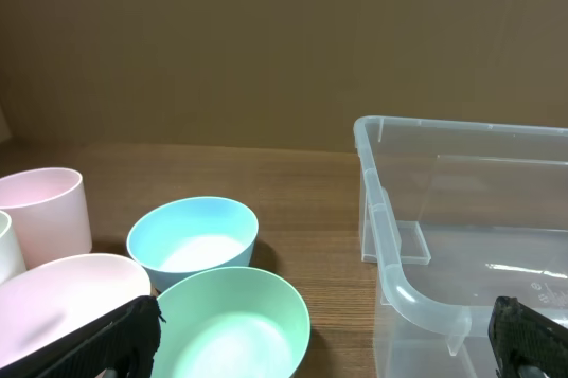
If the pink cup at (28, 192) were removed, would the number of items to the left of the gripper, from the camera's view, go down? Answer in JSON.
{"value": "yes"}
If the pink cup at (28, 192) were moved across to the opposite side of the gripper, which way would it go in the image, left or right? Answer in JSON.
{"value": "right"}
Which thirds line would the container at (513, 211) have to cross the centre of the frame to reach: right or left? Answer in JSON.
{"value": "left"}
